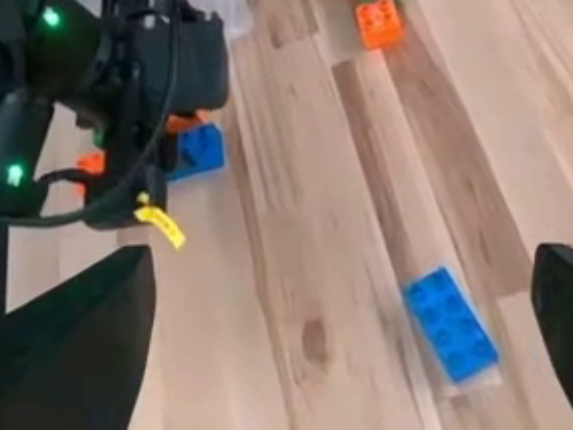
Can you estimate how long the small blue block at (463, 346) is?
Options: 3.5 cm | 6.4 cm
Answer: 6.4 cm
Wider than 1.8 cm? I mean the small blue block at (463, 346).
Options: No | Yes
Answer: Yes
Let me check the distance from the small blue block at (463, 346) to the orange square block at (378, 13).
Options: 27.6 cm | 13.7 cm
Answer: 27.6 cm
